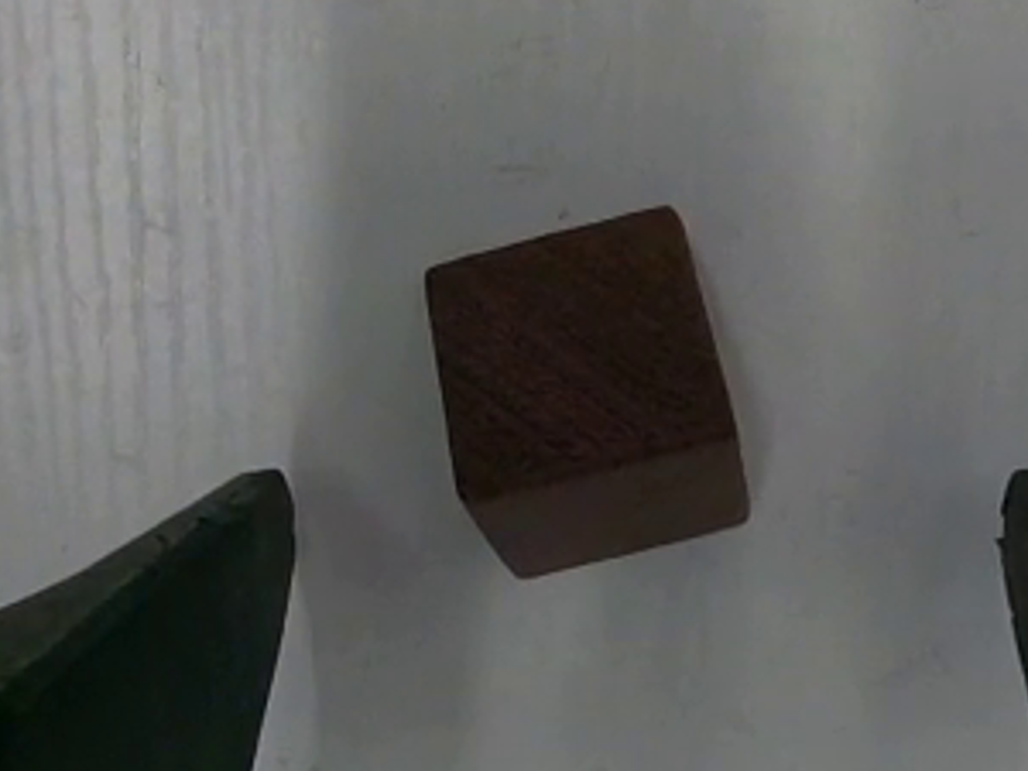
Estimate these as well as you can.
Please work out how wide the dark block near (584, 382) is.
Around 1.2 in, I'd say.
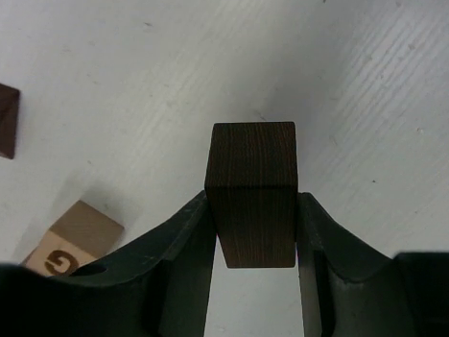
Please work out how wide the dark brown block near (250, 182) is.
Around 1.2 in, I'd say.
